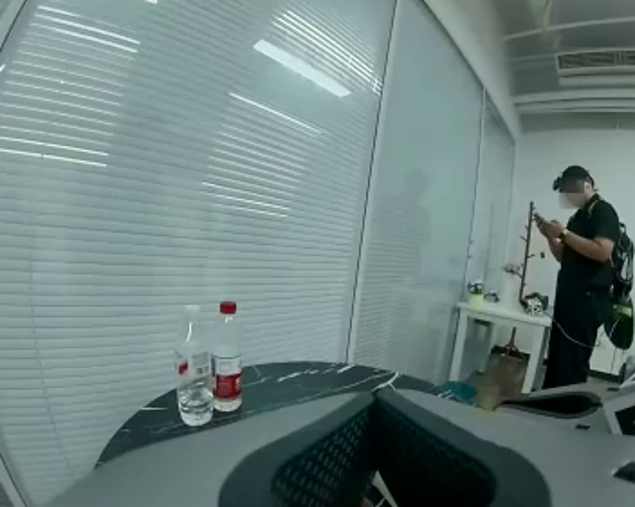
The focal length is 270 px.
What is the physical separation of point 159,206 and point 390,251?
0.824 meters

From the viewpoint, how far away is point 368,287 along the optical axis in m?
1.025

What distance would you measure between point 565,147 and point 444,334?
2462 mm

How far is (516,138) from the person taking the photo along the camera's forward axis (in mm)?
2199

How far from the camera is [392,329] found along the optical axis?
116.6 centimetres

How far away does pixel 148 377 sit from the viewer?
0.610 metres

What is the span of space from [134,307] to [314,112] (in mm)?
717

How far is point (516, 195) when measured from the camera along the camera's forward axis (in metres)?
2.323

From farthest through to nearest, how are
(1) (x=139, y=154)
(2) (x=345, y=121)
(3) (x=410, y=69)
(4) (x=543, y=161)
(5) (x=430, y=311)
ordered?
(4) (x=543, y=161), (5) (x=430, y=311), (3) (x=410, y=69), (2) (x=345, y=121), (1) (x=139, y=154)

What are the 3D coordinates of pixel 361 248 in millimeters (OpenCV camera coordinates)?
(158, -20, 976)

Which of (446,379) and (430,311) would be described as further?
(446,379)

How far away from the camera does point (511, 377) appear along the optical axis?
1930 millimetres

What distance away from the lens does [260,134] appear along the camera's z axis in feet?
2.334

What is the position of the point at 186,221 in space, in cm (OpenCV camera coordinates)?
(-31.1, -7.6, 63.9)

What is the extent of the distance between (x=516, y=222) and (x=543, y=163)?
0.735 meters

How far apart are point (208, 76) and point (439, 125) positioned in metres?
1.102

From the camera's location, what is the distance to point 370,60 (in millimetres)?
895

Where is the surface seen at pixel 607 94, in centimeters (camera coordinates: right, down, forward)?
(249.8, -149.1, 136.2)

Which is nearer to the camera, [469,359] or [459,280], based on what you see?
[459,280]

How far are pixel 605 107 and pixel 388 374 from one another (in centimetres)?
307.8

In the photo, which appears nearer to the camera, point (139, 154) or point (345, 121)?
point (139, 154)

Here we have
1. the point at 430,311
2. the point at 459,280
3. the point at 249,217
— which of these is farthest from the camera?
the point at 459,280

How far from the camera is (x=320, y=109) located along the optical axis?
80.8cm
